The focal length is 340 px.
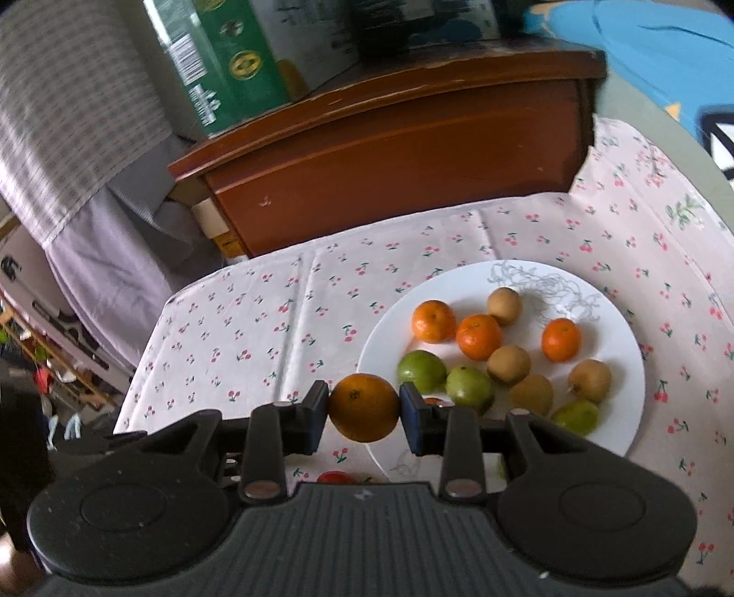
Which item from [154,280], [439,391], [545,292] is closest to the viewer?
[439,391]

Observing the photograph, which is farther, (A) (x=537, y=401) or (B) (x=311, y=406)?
(A) (x=537, y=401)

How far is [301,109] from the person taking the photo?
276 millimetres

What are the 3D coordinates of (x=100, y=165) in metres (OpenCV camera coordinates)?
(-0.443, -0.243, 0.410)

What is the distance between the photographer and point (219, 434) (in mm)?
81

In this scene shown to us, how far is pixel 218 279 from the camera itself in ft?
1.393

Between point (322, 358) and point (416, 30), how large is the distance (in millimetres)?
480

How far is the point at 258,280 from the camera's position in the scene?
392 millimetres

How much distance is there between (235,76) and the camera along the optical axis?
0.832 ft

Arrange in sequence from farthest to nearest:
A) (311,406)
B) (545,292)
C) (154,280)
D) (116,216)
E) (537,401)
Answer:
1. (154,280)
2. (116,216)
3. (545,292)
4. (537,401)
5. (311,406)

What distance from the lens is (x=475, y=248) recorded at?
310 millimetres

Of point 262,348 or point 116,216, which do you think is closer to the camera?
point 262,348

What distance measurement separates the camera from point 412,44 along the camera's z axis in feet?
1.319

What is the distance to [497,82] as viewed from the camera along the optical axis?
0.240 m

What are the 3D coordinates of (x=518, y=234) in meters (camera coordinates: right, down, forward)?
(0.151, -0.073, 0.302)

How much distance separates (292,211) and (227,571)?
38.4 centimetres

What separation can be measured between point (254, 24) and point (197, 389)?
1.161ft

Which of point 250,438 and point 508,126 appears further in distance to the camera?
point 508,126

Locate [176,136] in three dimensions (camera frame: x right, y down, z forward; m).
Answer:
(-0.409, -0.379, 0.597)

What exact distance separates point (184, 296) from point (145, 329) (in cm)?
24.5

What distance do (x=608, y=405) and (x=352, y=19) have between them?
601 mm

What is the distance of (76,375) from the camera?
660 millimetres

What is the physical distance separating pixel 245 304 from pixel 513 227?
29.8cm
